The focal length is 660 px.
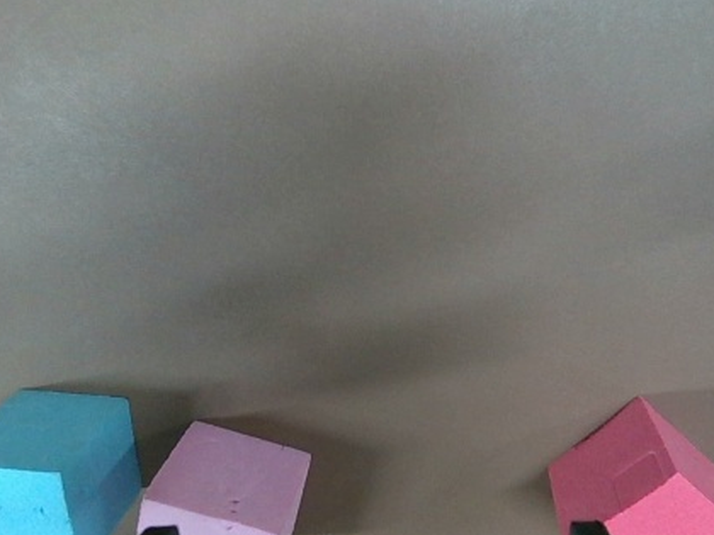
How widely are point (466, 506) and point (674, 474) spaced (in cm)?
12.1

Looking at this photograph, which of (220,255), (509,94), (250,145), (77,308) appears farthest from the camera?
(77,308)

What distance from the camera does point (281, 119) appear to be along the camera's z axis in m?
0.280

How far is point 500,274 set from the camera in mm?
289

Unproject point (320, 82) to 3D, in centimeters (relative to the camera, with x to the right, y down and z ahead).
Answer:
(-1.4, -7.5, 27.2)

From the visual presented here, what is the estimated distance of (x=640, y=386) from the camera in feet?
0.976

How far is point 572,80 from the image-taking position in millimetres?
255

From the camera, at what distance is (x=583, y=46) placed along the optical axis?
0.250 metres

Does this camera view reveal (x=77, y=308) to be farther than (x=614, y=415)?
Yes

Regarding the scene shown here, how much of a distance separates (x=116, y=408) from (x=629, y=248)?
10.13 inches

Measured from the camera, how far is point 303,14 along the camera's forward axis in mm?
264

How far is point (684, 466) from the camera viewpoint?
26.1 cm

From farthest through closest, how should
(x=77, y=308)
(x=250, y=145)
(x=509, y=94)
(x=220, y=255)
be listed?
(x=77, y=308) > (x=220, y=255) > (x=250, y=145) > (x=509, y=94)

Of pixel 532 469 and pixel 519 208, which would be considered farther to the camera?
pixel 532 469

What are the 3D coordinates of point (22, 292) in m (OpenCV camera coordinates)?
(-0.160, 0.013, 0.331)

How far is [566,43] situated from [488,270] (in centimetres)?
9.9

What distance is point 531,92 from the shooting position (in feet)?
0.851

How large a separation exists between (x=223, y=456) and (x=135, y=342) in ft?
0.231

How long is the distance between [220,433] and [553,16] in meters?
0.248

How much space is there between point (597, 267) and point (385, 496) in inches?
6.45

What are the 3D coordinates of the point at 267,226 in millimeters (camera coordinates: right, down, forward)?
(-39, -18, 299)

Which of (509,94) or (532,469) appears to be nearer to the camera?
(509,94)

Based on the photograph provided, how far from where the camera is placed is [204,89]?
0.281 m
